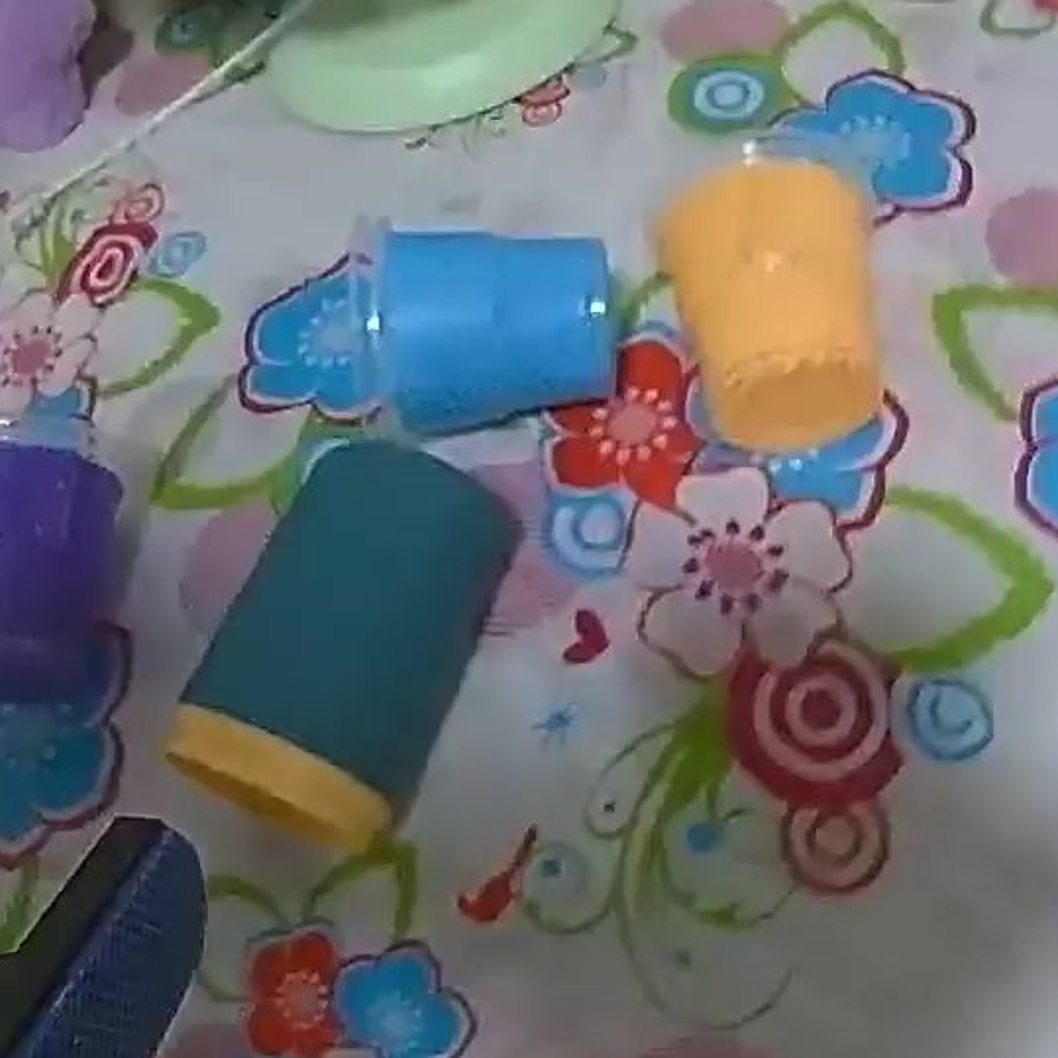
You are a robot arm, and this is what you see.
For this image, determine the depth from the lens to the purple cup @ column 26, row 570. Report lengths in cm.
Depth: 34.8 cm.
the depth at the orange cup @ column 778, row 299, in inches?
That's 13.8 in.
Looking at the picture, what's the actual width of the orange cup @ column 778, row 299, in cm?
My estimate is 6.0 cm.
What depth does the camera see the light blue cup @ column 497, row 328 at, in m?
Somewhere near 0.367 m.
